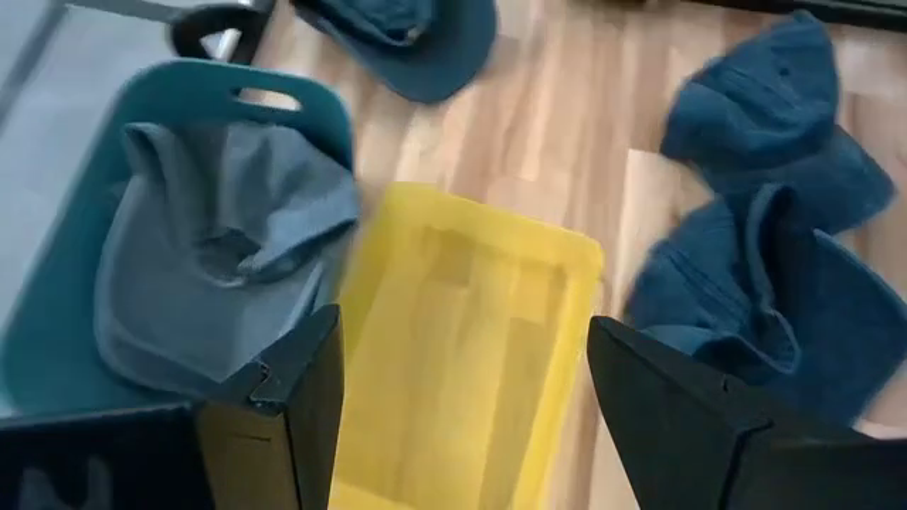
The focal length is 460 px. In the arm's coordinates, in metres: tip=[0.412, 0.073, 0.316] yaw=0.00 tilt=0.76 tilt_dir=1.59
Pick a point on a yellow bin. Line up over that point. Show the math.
Yellow bin: pixel (454, 340)
Going straight down, the gripper lands at: (477, 423)
Error right in the image ≈ -0.019 m
Error up in the image ≈ 0.069 m
Image right, in the arm's axes = (cos(yaw), sin(yaw)) = (cos(0.00), sin(0.00)) = (1.000, 0.000)
Image up, in the arm's axes = (-sin(yaw), cos(yaw)) = (0.000, 1.000)
Move = error right × image right + error up × image up = -0.019 × (1.000, 0.000) + 0.069 × (0.000, 1.000) = (-0.019, 0.069) m
New position = tip + move = (0.412, 0.073) + (-0.019, 0.069) = (0.393, 0.142) m
Length of the move = √((-0.019)² + 0.069²) = 0.072 m
Lined up before moving (within 0.02 m)? 0.072 ≥ 0.02, so no
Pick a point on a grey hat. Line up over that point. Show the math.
Grey hat: pixel (214, 241)
Going straight down, the gripper lands at: (477, 423)
Error right in the image ≈ -0.214 m
Error up in the image ≈ 0.136 m
Image right, in the arm's axes = (cos(yaw), sin(yaw)) = (cos(0.00), sin(0.00)) = (1.000, 0.000)
Image up, in the arm's axes = (-sin(yaw), cos(yaw)) = (0.000, 1.000)
Move = error right × image right + error up × image up = -0.214 × (1.000, 0.000) + 0.136 × (0.000, 1.000) = (-0.214, 0.136) m
New position = tip + move = (0.412, 0.073) + (-0.214, 0.136) = (0.198, 0.209) m
Length of the move = √((-0.214)² + 0.136²) = 0.254 m
Lined up before moving (within 0.02 m)? 0.254 ≥ 0.02, so no
